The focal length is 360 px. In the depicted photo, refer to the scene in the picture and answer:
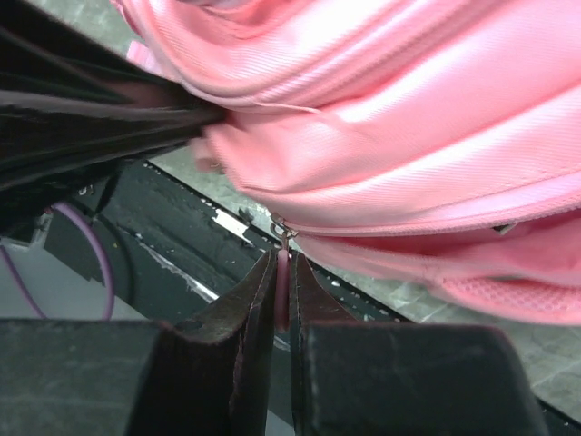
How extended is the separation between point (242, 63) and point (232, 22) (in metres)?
0.016

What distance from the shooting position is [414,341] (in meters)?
0.033

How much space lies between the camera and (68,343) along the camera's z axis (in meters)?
0.033

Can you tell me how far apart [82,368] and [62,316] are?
0.380 metres

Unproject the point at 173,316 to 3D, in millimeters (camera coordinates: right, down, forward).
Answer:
(-104, 84, 298)

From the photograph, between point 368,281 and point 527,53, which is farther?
point 368,281

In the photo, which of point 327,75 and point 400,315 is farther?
point 400,315

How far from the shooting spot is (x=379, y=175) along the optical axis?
0.100 meters

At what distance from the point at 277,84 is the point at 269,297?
58 mm

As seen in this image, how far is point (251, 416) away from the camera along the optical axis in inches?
2.85

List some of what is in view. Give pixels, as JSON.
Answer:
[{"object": "metal slider", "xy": [283, 232]}]

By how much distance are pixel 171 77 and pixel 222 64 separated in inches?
1.30

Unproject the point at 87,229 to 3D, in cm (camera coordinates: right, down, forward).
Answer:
(-19.1, 1.2, 32.2)

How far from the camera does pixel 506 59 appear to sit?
0.080 meters

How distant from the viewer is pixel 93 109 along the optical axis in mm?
94

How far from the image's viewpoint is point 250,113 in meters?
0.112

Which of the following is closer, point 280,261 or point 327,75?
point 327,75

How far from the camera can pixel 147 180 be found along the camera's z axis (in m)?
0.307
